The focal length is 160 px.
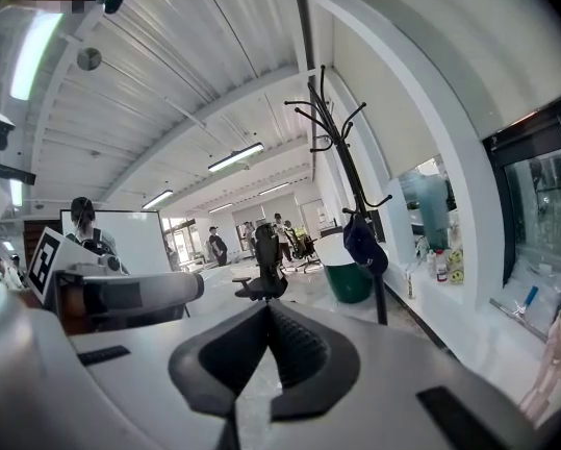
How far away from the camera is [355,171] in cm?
68.6

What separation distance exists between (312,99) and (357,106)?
1248mm

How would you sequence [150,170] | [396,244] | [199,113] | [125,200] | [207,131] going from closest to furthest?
[396,244], [199,113], [207,131], [150,170], [125,200]

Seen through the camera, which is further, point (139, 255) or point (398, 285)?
point (139, 255)

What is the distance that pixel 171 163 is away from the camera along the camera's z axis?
2700 mm

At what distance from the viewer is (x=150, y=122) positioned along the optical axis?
1580mm

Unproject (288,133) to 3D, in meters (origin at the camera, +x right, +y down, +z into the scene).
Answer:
(0.213, -2.035, 3.236)

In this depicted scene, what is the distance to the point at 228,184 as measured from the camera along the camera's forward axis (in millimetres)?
4203

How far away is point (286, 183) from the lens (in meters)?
4.22

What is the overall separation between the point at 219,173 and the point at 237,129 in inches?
63.76

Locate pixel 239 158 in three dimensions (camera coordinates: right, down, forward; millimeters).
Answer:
(-791, -1320, 2913)

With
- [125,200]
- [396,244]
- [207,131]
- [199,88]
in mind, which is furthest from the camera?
[125,200]

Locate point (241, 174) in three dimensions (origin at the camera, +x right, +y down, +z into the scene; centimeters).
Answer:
(-103.1, -137.8, 406.1)

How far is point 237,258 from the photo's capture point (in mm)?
4365

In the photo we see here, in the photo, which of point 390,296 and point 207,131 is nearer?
point 390,296

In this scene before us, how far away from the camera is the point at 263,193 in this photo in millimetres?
4294

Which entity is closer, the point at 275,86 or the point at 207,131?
the point at 275,86

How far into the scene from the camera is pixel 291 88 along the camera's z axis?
1.93m

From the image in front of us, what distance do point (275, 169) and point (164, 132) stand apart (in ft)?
9.33

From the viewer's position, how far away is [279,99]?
2.13 m

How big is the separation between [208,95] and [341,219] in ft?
10.56

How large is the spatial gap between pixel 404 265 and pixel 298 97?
9.001 feet

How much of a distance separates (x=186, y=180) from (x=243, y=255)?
8.584 ft
